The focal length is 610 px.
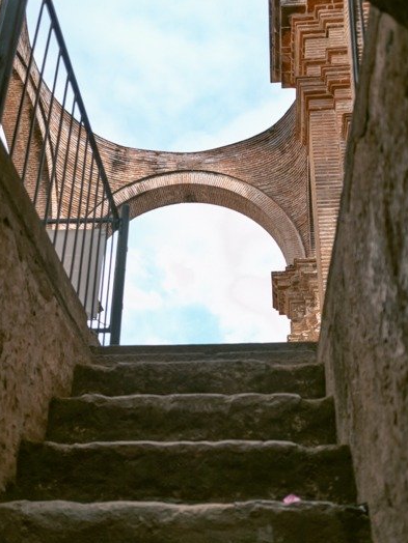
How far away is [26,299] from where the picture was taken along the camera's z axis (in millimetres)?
2355

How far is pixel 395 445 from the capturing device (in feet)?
4.54

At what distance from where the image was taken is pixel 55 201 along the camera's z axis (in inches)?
491

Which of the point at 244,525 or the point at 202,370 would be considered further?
the point at 202,370

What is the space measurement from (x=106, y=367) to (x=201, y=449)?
1072mm

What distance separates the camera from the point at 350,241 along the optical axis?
1962 millimetres

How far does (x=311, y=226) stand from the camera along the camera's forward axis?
41.3 feet

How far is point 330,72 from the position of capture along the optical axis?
8.06 metres

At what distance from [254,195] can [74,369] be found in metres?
12.4

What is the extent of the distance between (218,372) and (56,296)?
2.77 feet

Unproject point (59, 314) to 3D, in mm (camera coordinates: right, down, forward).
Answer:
(-669, 200, 2833)

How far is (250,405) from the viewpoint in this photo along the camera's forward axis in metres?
2.49

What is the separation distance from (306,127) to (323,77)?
862 mm

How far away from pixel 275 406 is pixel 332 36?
7.03m

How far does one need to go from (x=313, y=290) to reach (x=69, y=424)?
8817 millimetres

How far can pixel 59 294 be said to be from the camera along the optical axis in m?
2.85

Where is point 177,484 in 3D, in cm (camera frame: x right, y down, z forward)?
(-9, 73, 208)

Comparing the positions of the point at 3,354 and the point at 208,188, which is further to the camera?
the point at 208,188

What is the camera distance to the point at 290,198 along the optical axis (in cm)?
1457

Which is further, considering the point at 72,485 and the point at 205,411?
the point at 205,411

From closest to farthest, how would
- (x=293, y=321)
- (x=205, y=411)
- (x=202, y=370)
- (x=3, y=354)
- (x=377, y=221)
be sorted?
(x=377, y=221)
(x=3, y=354)
(x=205, y=411)
(x=202, y=370)
(x=293, y=321)

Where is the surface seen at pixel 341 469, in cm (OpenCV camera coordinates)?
(45, 66, 202)

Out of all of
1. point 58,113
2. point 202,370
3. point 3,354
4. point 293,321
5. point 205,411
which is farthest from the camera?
point 58,113
